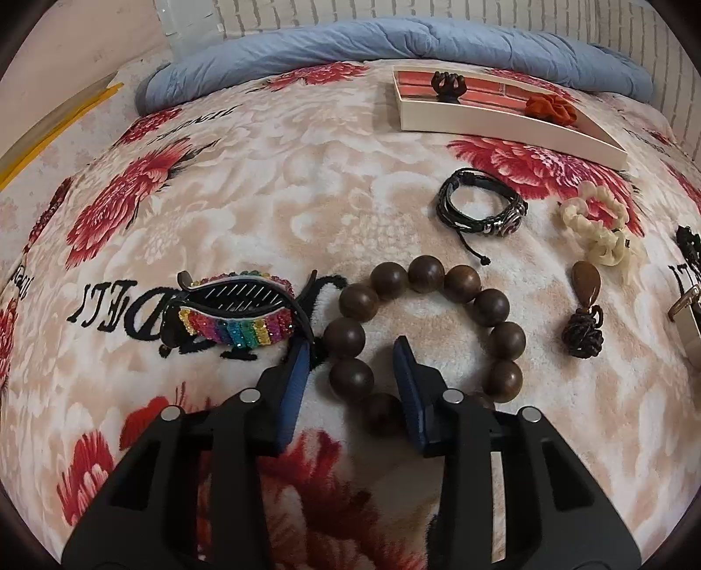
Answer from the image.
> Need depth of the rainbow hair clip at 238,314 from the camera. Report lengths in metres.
Around 0.118 metres.
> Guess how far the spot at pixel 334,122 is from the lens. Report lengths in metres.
Estimated at 0.277 metres.
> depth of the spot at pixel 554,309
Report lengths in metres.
Estimated at 0.123 metres.
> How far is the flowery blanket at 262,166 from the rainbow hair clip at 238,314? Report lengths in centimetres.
Around 17.3 centimetres.
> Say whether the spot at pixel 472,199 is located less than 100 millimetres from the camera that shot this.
no
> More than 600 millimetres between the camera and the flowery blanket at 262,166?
no
